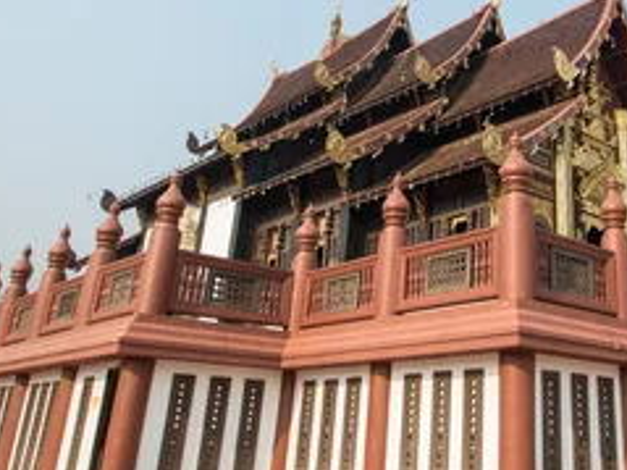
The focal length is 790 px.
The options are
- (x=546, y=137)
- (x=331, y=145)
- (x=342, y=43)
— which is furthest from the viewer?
(x=342, y=43)

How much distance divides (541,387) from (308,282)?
3.97 metres

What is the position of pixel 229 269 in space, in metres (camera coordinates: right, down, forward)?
(-1.02, 0.41, 11.05)

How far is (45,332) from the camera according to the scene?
13.6 m

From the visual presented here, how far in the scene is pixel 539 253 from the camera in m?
8.53

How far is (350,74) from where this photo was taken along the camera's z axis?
61.7 ft

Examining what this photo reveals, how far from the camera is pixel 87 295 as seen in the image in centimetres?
1201

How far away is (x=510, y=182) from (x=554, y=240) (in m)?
0.83

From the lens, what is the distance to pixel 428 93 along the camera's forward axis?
56.1 feet

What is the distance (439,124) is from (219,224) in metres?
5.85

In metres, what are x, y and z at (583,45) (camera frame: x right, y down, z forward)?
(5.26, -3.68, 14.65)

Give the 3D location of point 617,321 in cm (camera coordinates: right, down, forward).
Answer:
(352, 105, 891)

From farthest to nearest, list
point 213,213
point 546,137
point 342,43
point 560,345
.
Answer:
point 342,43, point 213,213, point 546,137, point 560,345

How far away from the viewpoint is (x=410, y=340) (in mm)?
8970

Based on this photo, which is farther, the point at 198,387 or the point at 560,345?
the point at 198,387

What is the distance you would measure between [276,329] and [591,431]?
173 inches

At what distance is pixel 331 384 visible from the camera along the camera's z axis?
412 inches

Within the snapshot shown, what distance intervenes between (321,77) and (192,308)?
373 inches

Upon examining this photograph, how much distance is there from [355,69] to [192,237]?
18.0ft

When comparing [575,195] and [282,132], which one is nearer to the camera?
[575,195]

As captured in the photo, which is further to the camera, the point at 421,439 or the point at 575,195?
the point at 575,195

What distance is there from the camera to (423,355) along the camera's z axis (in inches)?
348

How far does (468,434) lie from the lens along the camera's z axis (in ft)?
27.8
